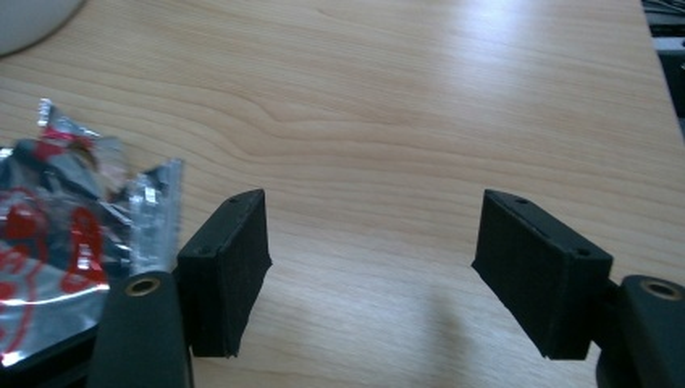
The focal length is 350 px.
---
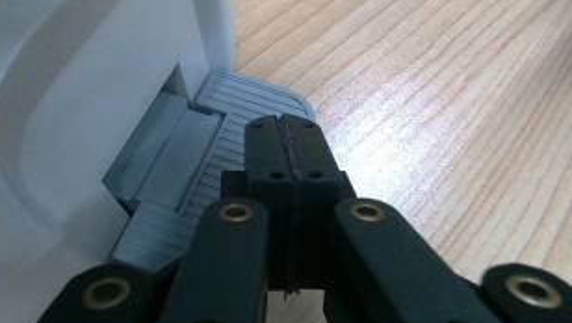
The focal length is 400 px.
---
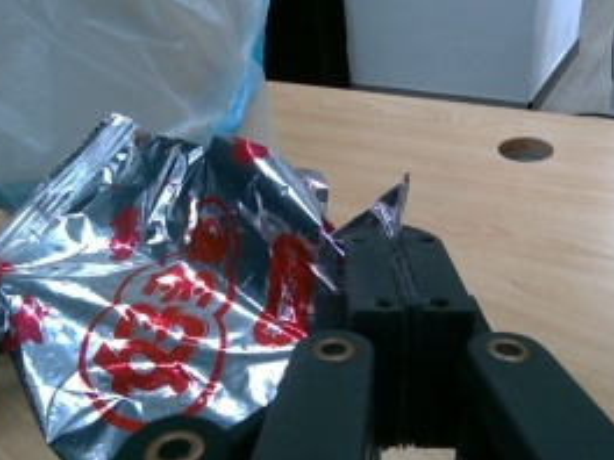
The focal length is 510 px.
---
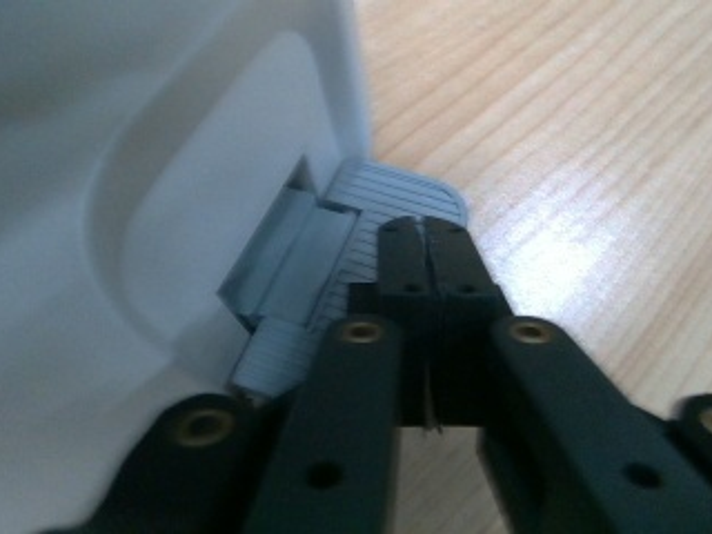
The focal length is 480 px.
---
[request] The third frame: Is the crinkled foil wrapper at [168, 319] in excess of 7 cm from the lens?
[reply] Yep.
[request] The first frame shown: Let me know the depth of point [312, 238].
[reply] 14.0 cm.
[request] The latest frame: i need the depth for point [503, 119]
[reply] Somewhere near 15.5 cm.
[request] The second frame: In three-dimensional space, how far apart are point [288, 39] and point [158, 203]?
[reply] My estimate is 8.6 cm.
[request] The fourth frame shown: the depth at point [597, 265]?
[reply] Maybe 12.0 cm.
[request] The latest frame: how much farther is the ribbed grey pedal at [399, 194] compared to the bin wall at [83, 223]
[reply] The ribbed grey pedal at [399, 194] sits 6.7 cm further back.
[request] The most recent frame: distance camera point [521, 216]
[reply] Its depth is about 13.3 cm.
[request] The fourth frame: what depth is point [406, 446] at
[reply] Maybe 10.6 cm.
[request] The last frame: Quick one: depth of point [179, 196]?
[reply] Its depth is about 8.0 cm.
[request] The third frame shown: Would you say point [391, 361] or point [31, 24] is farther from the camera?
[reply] Point [31, 24] is deeper.
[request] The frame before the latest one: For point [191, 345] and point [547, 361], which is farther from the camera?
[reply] Point [191, 345] is further.
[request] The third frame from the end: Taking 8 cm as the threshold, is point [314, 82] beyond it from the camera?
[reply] Yep.
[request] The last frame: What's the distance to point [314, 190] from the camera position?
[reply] Point [314, 190] sits about 12.8 cm away.
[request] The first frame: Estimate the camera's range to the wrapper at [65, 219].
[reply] Looks like 12.3 cm.
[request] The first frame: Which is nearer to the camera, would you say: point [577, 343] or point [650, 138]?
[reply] point [577, 343]
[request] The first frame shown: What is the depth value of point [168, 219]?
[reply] 10.1 cm.
